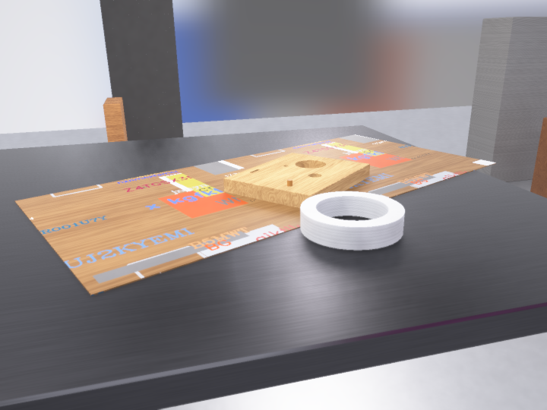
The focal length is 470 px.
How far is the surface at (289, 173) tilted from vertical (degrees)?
90 degrees.

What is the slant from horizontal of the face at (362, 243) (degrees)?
90 degrees.

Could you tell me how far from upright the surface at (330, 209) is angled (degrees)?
0 degrees.

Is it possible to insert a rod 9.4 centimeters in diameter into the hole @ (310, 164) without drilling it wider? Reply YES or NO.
NO.

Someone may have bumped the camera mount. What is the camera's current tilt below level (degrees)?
20 degrees.

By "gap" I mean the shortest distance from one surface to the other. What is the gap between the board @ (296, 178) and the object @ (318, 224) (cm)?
1.4 centimeters.

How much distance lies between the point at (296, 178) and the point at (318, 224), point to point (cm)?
16.4 centimeters.

